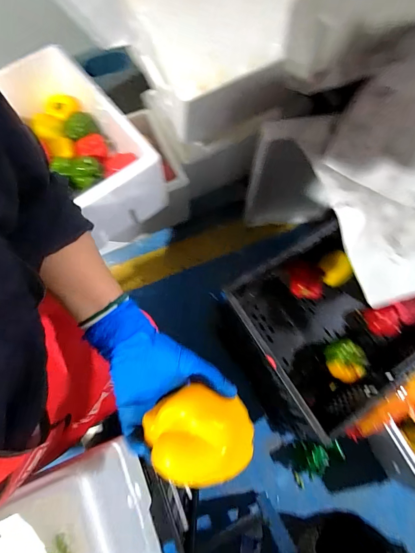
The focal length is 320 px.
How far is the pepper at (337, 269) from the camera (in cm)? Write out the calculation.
Edges: (328, 253), (341, 285)
True size ≈ 9.8 cm
Apparent size = √((341 - 328)² + (285 - 253)²) = 35 px
Distance = focal length × true size / apparent size = 320 × 9.8 / 35 = 89.6 cm
